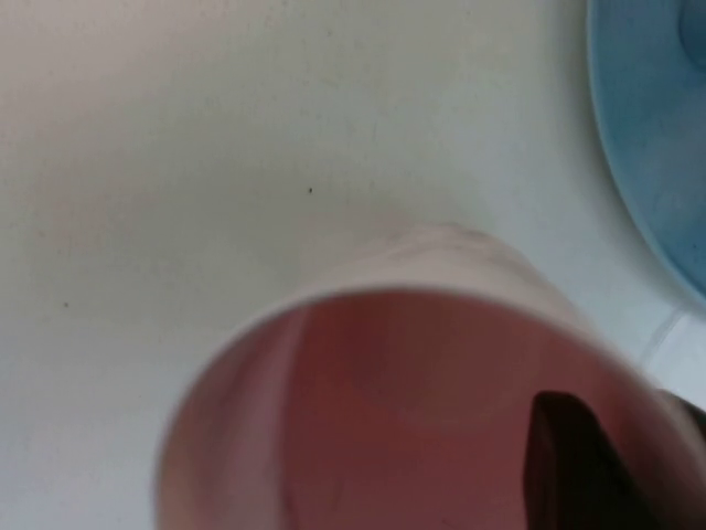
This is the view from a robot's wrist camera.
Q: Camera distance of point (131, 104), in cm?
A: approx. 18.9 cm
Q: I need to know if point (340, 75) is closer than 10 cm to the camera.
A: nope
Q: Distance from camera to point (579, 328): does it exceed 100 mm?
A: yep
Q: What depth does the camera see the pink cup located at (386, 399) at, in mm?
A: approx. 187 mm
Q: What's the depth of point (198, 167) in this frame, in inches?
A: approx. 7.6 in
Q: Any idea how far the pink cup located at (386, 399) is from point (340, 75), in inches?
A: approx. 3.7 in
